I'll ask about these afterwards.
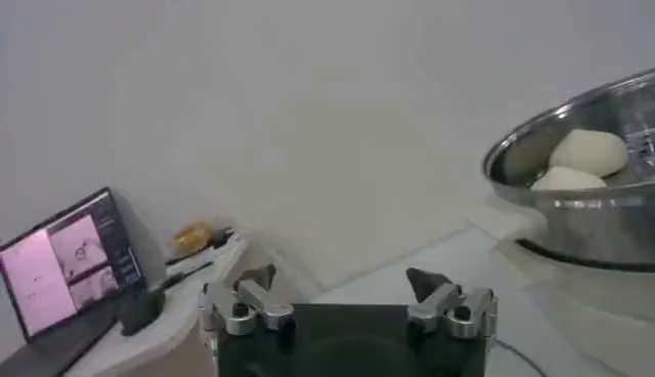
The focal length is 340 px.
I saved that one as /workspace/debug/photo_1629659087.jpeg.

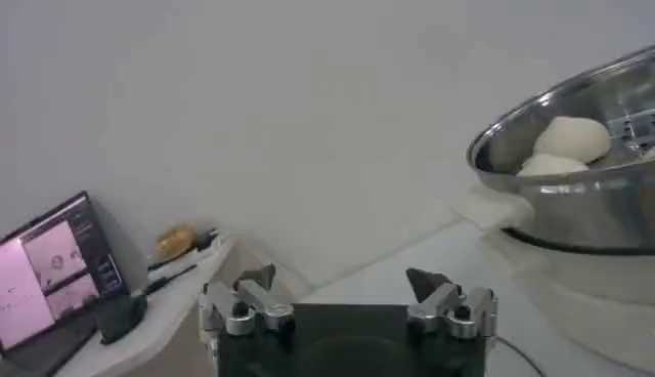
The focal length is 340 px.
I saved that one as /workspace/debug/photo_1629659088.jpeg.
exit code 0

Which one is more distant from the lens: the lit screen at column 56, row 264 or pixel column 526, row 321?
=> The lit screen at column 56, row 264
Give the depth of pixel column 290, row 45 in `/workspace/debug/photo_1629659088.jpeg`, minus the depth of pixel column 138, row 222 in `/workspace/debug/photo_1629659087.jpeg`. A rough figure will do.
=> -15 cm
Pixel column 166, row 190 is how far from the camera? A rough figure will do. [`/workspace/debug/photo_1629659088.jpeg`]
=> Approximately 73 cm
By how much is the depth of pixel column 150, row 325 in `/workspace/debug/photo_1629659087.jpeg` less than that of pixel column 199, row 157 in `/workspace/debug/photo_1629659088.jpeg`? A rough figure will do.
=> 19 cm
